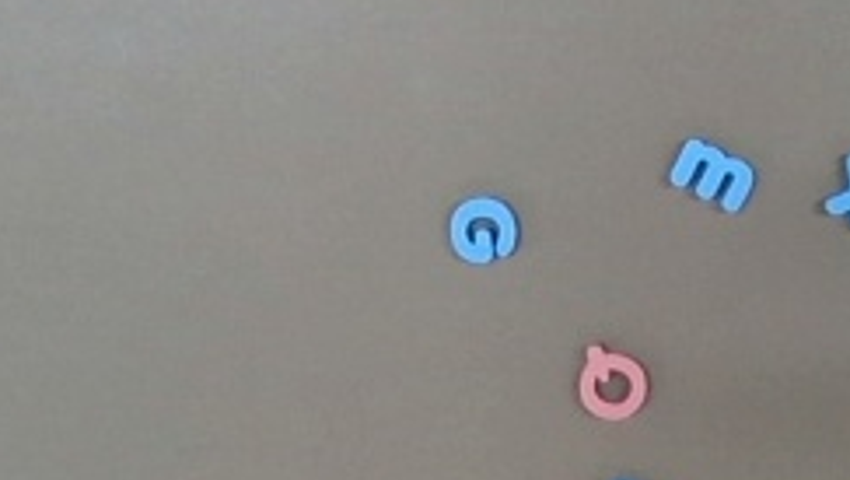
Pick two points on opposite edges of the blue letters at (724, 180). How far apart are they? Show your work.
Physical size ≈ 4.2 cm
Edge pixels: (675, 155), (753, 195)
Size in the image = √((753 - 675)² + (195 - 155)²) = 88 px
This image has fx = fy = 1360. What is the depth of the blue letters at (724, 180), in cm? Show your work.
Depth = focal length × physical size / size in the image = 1360 × 4.2 / 88 = 64.9 cm
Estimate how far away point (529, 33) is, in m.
0.650
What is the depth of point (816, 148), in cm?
65.1
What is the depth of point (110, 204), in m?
0.674
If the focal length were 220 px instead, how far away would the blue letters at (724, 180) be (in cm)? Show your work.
Depth = focal length × physical size / size in the image = 220 × 4.2 / 88 = 10.5 cm
